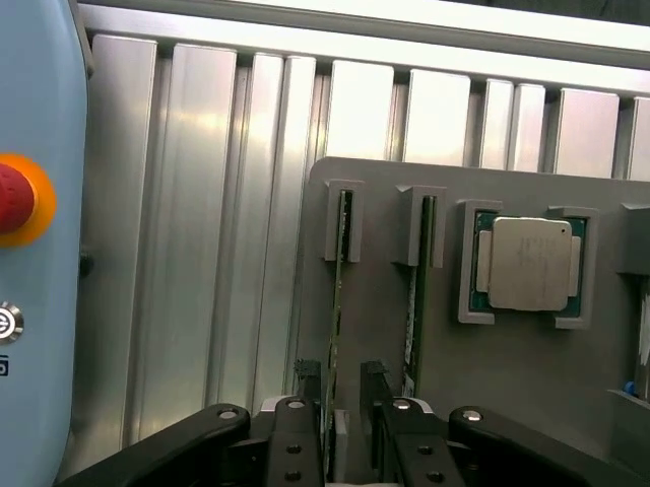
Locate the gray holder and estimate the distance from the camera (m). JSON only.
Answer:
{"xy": [384, 304], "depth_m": 0.196}

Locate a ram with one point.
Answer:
(339, 274)

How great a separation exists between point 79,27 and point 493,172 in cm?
19.9

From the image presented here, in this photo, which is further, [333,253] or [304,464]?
[333,253]

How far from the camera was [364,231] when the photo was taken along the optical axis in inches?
7.72

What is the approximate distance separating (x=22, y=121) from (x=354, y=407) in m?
0.19

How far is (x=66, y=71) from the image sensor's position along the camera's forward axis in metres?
0.16

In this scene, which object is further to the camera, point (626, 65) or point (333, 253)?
point (626, 65)

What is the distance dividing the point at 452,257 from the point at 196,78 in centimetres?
15.5

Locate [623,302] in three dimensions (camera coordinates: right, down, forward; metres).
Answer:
(0.152, 0.028, 0.201)

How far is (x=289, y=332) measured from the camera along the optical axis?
0.20 meters

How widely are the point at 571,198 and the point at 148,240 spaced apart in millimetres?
213

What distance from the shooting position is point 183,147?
7.82 inches

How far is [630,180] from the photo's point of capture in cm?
20.2

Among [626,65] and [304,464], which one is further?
[626,65]

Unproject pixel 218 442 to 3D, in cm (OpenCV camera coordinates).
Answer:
(-2.4, 4.5, 9.1)

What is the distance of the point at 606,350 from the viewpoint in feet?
0.66

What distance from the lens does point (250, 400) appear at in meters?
0.20

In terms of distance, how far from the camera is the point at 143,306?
0.652 feet
